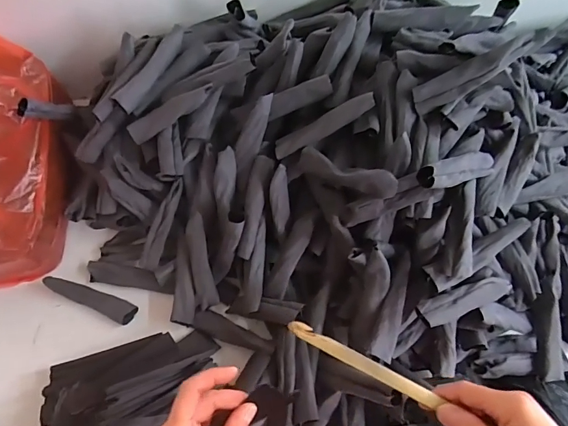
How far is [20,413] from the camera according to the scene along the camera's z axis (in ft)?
1.910

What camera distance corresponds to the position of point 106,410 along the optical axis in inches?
18.81

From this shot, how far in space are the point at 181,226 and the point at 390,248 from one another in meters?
0.323

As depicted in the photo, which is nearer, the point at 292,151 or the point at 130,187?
the point at 292,151

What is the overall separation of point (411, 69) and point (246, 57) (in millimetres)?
225

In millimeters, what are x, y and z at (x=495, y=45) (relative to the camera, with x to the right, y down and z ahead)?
(259, -204, 490)

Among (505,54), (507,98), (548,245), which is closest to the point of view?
(505,54)

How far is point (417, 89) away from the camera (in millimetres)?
490

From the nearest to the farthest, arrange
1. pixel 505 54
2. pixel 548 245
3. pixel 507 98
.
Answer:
pixel 505 54
pixel 507 98
pixel 548 245

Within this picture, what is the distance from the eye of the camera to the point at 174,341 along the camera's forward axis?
0.603 meters

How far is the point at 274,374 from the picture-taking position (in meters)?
0.555

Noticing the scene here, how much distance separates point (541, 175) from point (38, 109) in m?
0.762

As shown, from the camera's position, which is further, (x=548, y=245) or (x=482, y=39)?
(x=548, y=245)

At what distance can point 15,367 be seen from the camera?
60.8 centimetres

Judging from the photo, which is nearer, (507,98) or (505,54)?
(505,54)

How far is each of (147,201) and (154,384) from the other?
0.272 m

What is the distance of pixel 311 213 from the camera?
0.583m

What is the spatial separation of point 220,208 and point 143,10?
1.509 ft

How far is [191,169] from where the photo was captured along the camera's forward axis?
629 millimetres

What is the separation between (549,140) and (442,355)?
1.149ft

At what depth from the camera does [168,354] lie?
588 millimetres

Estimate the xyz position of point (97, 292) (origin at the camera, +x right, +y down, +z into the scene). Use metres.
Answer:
(-0.306, 0.130, 0.657)

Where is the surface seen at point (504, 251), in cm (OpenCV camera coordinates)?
(30.7, 5.4, 55.9)
